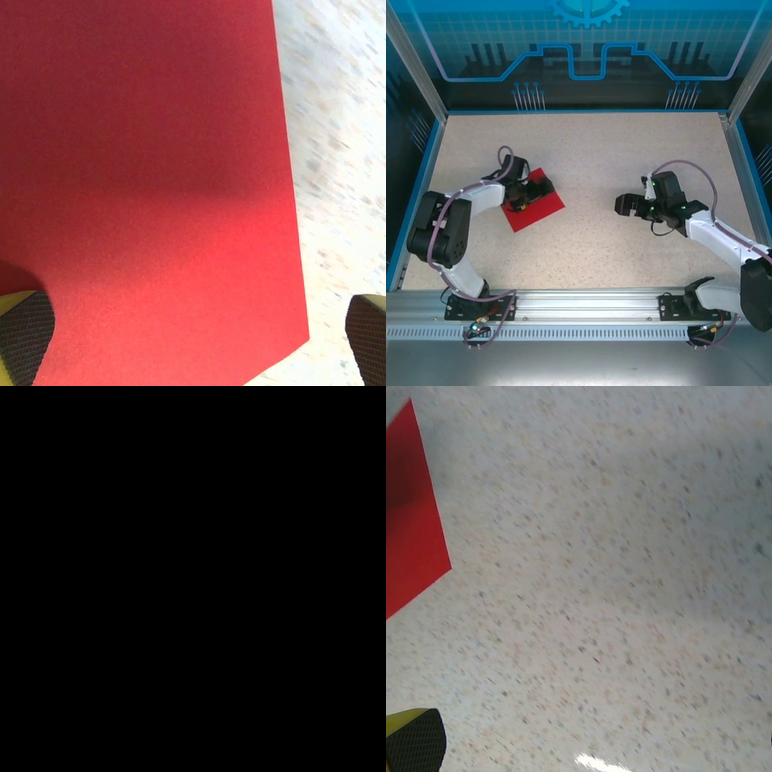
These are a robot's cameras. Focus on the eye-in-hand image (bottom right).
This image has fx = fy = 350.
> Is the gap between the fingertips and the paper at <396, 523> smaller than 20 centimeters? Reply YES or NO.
NO.
